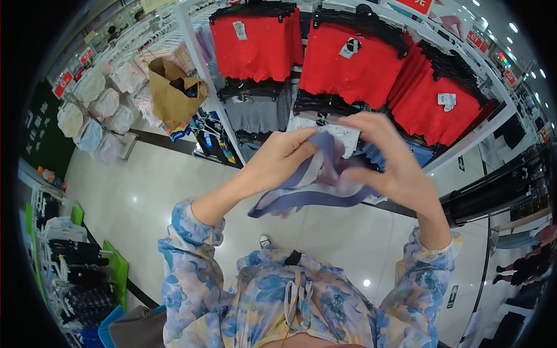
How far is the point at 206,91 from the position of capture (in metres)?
0.598

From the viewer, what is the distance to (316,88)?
0.579 metres

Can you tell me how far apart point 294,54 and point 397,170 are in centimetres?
62.3

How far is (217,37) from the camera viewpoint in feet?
1.483

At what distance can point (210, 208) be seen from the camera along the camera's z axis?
241 millimetres

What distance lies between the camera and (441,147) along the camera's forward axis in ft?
2.016

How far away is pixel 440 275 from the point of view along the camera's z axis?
0.679ft

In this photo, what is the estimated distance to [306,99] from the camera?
692 millimetres

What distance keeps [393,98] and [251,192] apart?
2.129 ft

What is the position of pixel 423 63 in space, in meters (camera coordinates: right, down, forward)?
(0.419, -0.380, 0.347)

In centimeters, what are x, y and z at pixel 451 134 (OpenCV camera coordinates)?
(64.6, -20.0, 48.1)

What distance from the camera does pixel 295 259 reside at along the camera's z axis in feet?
1.516

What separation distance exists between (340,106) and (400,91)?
0.278m

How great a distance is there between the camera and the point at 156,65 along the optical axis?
0.441 m

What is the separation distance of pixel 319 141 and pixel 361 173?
0.213ft

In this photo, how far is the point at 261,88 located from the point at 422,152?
0.800 m

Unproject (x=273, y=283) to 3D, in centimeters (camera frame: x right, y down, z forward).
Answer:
(-2.8, 15.7, 24.9)
